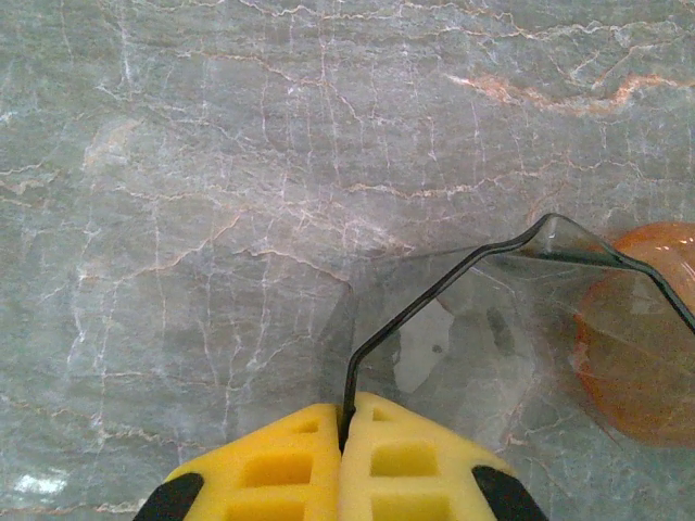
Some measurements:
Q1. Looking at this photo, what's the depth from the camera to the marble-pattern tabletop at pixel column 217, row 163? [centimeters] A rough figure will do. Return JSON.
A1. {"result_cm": 16}

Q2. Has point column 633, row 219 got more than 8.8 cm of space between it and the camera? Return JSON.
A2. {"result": true}

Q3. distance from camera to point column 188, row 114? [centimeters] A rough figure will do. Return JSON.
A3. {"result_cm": 16}

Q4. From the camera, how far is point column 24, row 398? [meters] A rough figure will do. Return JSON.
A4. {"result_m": 0.15}

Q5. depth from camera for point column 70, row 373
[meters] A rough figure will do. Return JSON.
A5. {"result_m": 0.15}

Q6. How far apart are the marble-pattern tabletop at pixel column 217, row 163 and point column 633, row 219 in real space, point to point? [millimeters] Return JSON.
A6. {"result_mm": 204}

